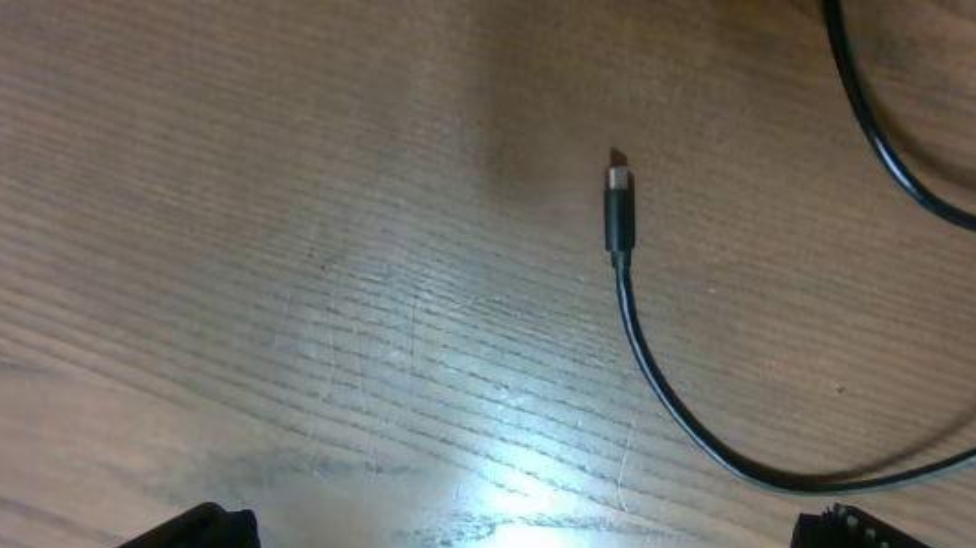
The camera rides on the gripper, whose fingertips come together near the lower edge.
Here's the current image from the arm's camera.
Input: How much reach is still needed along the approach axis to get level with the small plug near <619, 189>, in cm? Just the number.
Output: 12.8
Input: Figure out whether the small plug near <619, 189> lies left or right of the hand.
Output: right
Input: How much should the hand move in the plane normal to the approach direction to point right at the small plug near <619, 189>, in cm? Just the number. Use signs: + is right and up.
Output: (3.0, 2.7)
